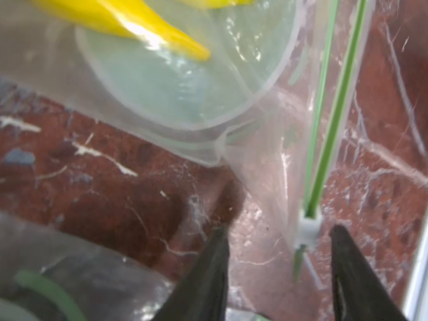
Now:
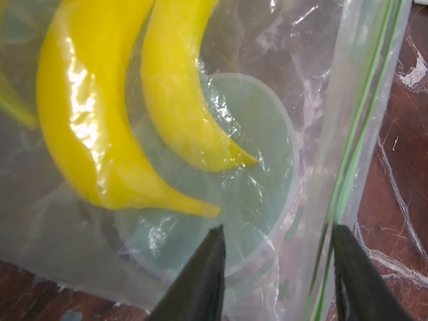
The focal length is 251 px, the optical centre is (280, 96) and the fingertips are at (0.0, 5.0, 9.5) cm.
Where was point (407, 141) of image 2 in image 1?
[418, 44]
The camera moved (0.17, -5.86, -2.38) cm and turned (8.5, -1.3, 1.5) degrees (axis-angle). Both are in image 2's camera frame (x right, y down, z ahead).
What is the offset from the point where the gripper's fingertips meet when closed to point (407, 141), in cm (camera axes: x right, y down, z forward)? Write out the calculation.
Match in image 1: (418, 44)
Lens distortion: small, but non-square pixels can throw off triangulation
Depth by eye ≈ 26.2 cm
Right of the camera ≈ 13.3 cm
Down from the camera ≈ 4.4 cm
From the fingertips = (right, down, depth) - fingertips = (13.3, 4.4, 26.2) - (0.0, 5.0, 9.5) = (13.3, -0.6, 16.7) cm
Between the fingers? no
